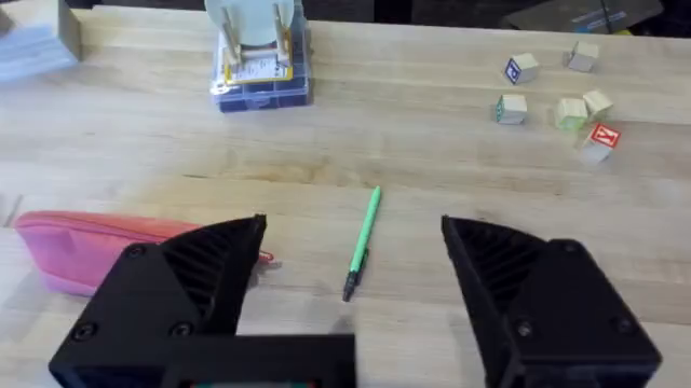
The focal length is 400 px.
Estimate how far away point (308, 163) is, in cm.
52.1
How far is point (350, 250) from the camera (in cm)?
46.0
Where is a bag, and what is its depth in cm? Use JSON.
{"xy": [98, 243], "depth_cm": 37.8}
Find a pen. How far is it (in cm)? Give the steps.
Location: (362, 243)
Edge pixels: (346, 301), (380, 189)
Span in the image = sqrt((380 - 346)^2 + (301 - 189)^2) = 117 px
Physical span ≈ 14.0 cm
Depth = focal length * physical span / span in the image = 400 * 14.0 / 117 = 47.9 cm
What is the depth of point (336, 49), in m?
0.628
